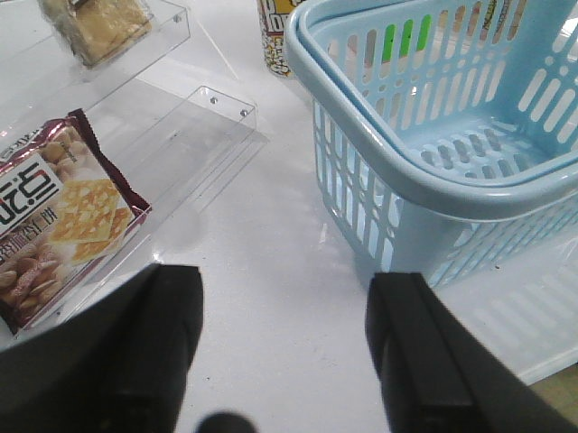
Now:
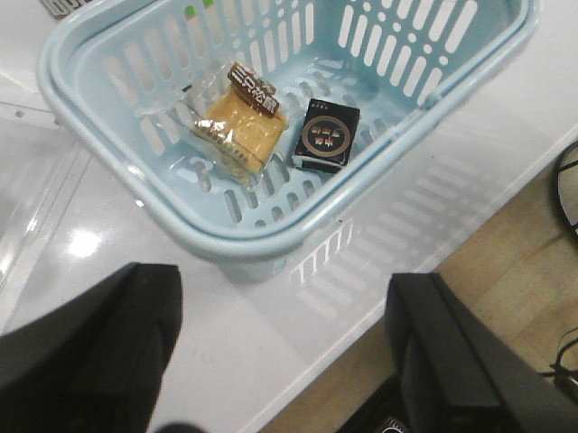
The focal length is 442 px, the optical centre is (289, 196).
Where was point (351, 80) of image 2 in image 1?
[525, 144]
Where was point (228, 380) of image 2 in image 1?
[347, 388]
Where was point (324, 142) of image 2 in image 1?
hidden
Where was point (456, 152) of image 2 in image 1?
out of view
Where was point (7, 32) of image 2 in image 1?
[215, 45]
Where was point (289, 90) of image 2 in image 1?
[457, 138]
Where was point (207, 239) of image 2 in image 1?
[427, 174]
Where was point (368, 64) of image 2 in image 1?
[549, 130]
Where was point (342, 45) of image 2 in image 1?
[522, 109]
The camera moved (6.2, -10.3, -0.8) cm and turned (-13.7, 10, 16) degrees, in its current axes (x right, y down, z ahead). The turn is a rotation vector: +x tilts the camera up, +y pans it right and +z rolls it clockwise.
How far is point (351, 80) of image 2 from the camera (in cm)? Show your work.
In image 1: (525, 144)
Lens distortion: small
Corrected for the turn = (525, 144) rotated by (13.7, -10, -16) degrees = (410, -14)
Shift in y = -14 − 80 = -94 px
Pixels from centre = -14 − 196 = -210 px
Depth = (focal length × move down − pixels from centre × move ahead) ÷ shift = (442 × (-10.3) − (-210) × (-0.8)) ÷ (-94) = (-4552.6 − 168) ÷ (-94) = -4720.6 ÷ (-94) = 50.2 cm
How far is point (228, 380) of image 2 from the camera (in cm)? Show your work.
In image 1: (347, 388)
Lens distortion: small
Corrected for the turn = (347, 388) rotated by (13.7, -10, -16) degrees = (301, 261)
Shift in y = 261 − 380 = -119 px
Pixels from centre = 261 − 196 = 65 px
Depth = (focal length × move down − pixels from centre × move ahead) ÷ shift = (442 × (-10.3) − 65 × (-0.8)) ÷ (-119) = (-4552.6 − (-52)) ÷ (-119) = -4500.6 ÷ (-119) = 37.8 cm
